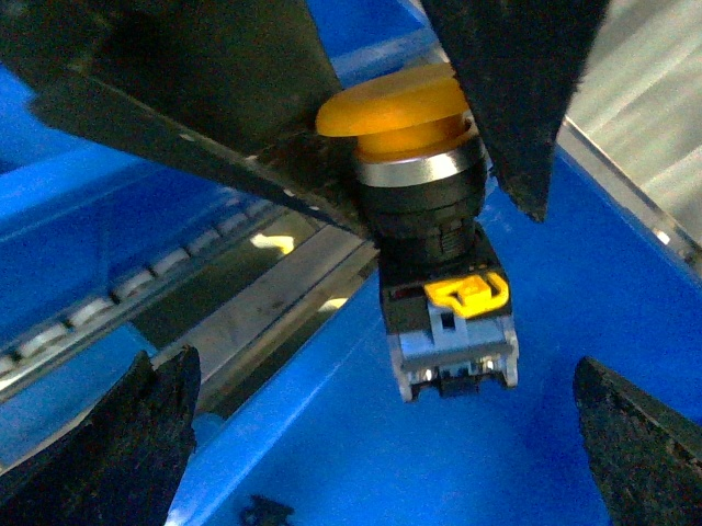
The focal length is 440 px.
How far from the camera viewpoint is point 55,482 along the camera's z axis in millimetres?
63

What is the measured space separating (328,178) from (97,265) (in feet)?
0.904

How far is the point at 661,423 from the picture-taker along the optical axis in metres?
0.077

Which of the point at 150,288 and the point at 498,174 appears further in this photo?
the point at 150,288

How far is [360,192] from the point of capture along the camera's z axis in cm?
9.0

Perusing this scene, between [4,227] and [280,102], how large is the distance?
5.99 inches

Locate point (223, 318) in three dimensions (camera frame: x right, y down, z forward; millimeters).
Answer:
(-113, 44, 385)

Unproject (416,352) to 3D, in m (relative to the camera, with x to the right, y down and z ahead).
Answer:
(0.014, 0.018, 0.096)

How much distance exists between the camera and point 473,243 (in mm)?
92

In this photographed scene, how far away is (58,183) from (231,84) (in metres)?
0.145

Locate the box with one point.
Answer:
(570, 275)

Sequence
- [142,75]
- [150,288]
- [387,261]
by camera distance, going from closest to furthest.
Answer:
[142,75] < [387,261] < [150,288]

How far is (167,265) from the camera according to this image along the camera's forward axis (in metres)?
0.395

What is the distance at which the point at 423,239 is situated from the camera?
0.087 metres

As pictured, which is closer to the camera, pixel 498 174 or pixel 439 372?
pixel 498 174

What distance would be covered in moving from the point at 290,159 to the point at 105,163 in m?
0.147

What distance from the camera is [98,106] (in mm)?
64

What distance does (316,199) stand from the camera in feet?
0.291
